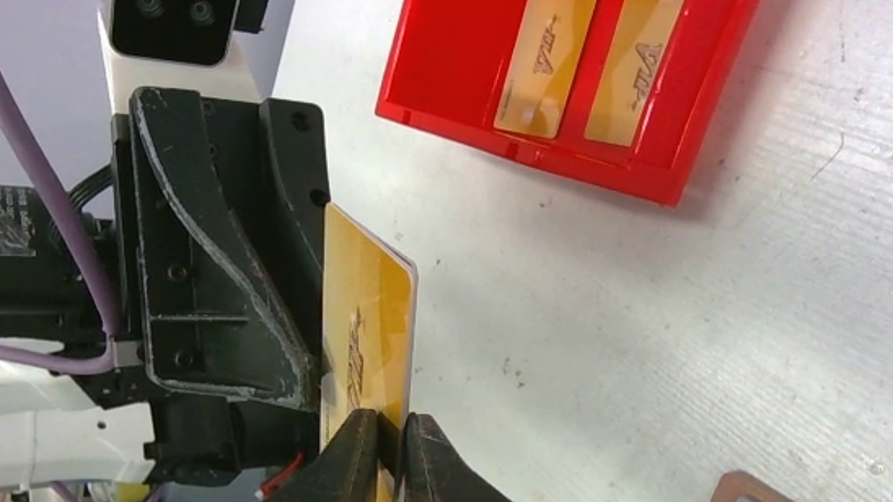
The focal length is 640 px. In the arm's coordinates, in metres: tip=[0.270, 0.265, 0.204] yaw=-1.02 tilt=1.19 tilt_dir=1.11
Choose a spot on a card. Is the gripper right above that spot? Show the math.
Card: pixel (558, 13)
Where the gripper would land: (777, 401)
Gap right in the picture ~ -0.110 m
Gap up in the picture ~ 0.217 m
Picture right, in the arm's axes = (cos(yaw), sin(yaw)) = (cos(-1.02), sin(-1.02)) = (0.523, -0.852)
Picture up, in the arm's axes = (-sin(yaw), cos(yaw)) = (0.852, 0.523)
Move = gap right * picture right + gap up * picture up = -0.110 * (0.523, -0.852) + 0.217 * (0.852, 0.523) = (0.127, 0.207) m
Target = tip + move = (0.270, 0.265) + (0.127, 0.207) = (0.397, 0.472) m
Distance to move = sqrt(0.127**2 + 0.207**2) = 0.243 m
Lined up (within 0.02 m)? 0.243 >= 0.02, so no
